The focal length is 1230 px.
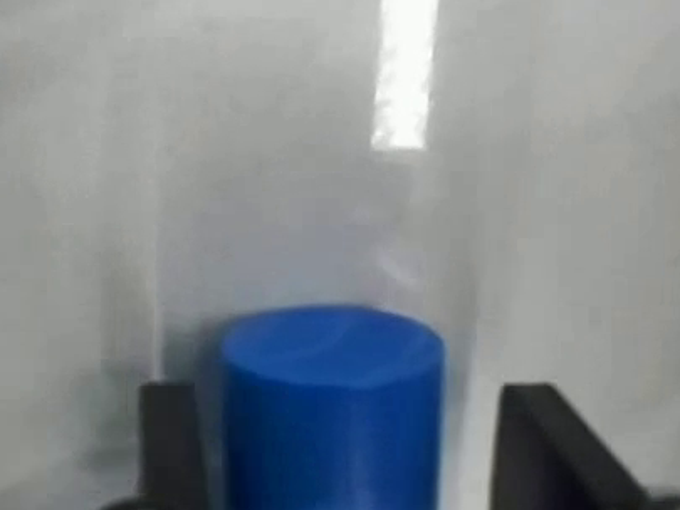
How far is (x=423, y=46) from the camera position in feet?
0.601

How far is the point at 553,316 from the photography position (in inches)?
8.06

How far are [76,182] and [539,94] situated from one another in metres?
0.070

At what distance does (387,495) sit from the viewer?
176mm

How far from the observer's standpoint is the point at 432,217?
0.193 m

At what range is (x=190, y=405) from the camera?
0.498 feet

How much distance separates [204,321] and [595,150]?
0.213ft

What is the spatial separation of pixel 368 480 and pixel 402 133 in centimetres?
5.1

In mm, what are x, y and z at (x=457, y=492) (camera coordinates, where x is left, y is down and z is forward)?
(-19, 40, 212)

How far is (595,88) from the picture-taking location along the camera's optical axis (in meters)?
0.193

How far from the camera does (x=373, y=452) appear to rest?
6.81 inches

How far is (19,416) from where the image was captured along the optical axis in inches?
7.20

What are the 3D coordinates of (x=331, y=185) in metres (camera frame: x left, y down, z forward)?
(0.002, -0.010, 0.186)

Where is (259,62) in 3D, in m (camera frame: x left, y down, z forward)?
(0.012, -0.027, 0.177)

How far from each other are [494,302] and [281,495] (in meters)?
0.049

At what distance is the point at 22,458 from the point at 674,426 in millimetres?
110

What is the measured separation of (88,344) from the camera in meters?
0.183
